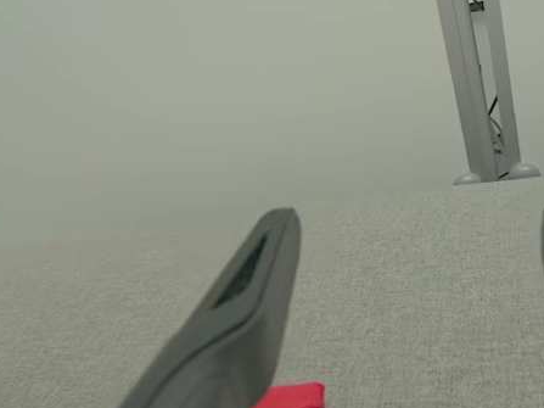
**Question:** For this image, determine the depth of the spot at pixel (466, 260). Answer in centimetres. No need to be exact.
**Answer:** Approx. 34 cm.

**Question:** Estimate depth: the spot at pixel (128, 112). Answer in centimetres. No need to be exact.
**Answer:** Approx. 86 cm.

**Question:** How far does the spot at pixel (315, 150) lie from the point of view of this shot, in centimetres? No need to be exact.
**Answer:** Approx. 80 cm.

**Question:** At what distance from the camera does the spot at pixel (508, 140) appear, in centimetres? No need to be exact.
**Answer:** Approx. 71 cm.

